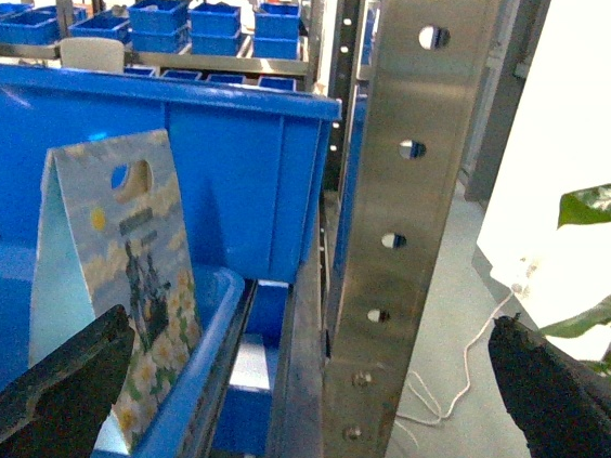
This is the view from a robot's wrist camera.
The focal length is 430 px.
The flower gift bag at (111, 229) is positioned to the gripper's left.
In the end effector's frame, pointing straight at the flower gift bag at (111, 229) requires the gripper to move down.
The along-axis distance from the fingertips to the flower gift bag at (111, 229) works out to 10.7 centimetres.
